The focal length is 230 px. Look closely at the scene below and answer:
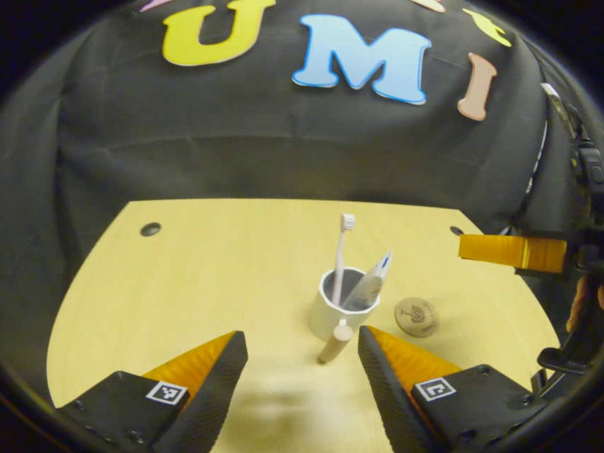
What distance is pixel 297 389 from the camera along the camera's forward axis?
0.225 m

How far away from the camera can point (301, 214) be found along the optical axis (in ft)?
2.041

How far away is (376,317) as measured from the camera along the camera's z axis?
0.348 metres

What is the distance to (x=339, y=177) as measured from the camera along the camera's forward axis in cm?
69.5

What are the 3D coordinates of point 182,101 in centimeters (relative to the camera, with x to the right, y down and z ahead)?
(-35.2, -42.6, 50.5)

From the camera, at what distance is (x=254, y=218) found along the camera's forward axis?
0.578 metres

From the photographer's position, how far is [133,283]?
337 mm

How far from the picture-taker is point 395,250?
52.3cm

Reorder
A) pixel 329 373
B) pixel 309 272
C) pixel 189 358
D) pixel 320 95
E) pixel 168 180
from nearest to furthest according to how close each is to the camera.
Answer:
pixel 189 358
pixel 329 373
pixel 309 272
pixel 320 95
pixel 168 180

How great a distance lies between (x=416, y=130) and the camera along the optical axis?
1.934 feet

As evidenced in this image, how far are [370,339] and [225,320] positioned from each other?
0.879 ft

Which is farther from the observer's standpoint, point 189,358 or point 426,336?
point 426,336

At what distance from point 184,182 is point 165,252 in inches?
13.61

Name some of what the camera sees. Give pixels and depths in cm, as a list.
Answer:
- table (186, 276): 38.1 cm
- white cup (337, 312): 24.9 cm

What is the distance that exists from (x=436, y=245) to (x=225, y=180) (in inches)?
26.59

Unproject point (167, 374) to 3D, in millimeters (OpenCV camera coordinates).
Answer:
(-68, 82, 74)

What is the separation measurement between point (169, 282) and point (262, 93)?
582 millimetres

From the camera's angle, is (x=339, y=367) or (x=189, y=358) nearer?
(x=189, y=358)
